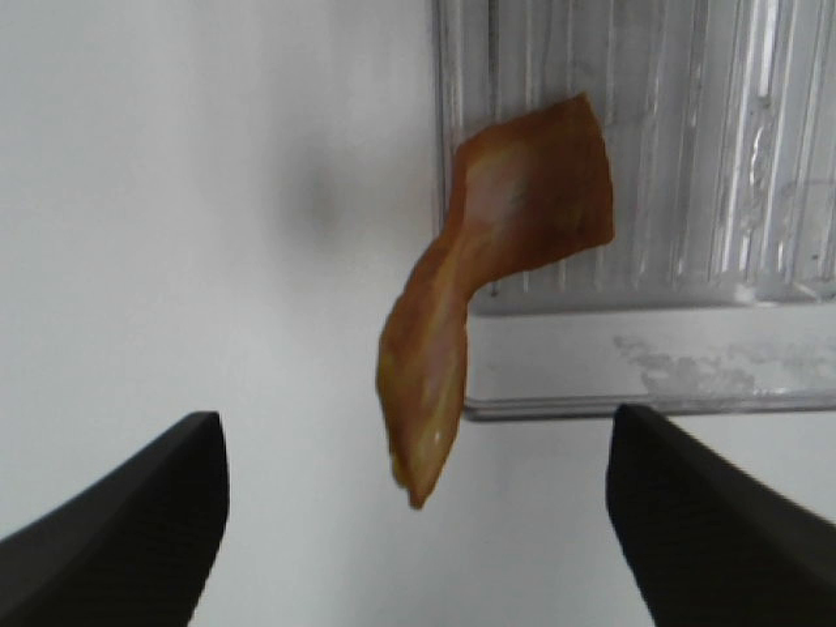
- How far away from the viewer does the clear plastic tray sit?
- ~19.8 cm.
